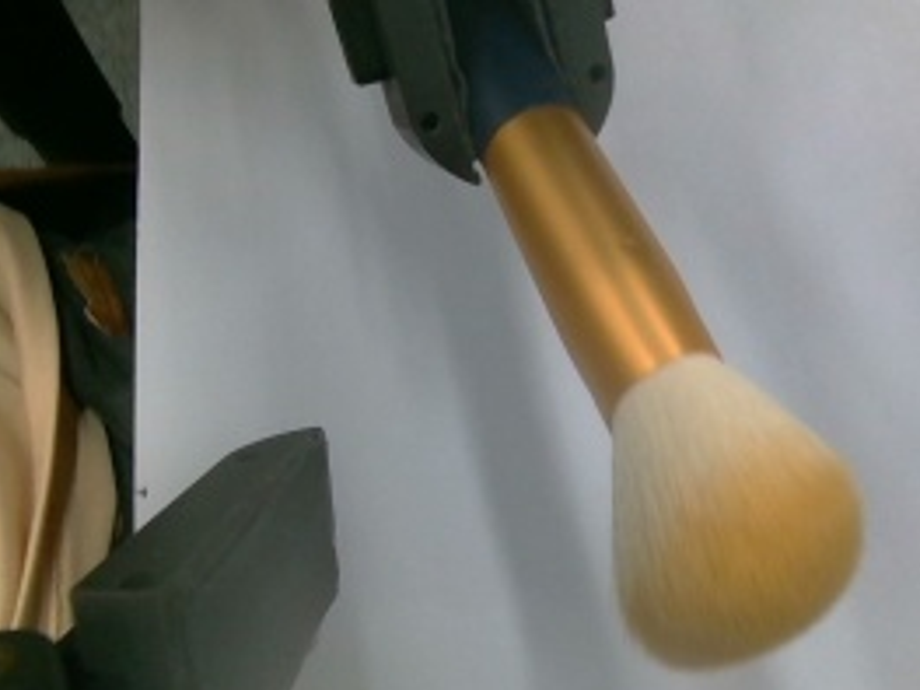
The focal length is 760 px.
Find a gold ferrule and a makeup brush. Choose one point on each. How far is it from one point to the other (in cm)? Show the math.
Gold ferrule: at (617, 302), depth ≈ 9.8 cm
Makeup brush: at (736, 516), depth ≈ 8.2 cm
Gap across the image ≈ 2.8 cm
Depth gap = 9.8 - 8.2 = 1.6 cm
Straight-line distance = sqrt(gap across the image^2 + depth gap^2) = sqrt(2.8^2 + 1.6^2) = 3.2 cm
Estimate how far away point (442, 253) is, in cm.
19.6
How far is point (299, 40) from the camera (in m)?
0.217
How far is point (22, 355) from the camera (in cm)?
27.5
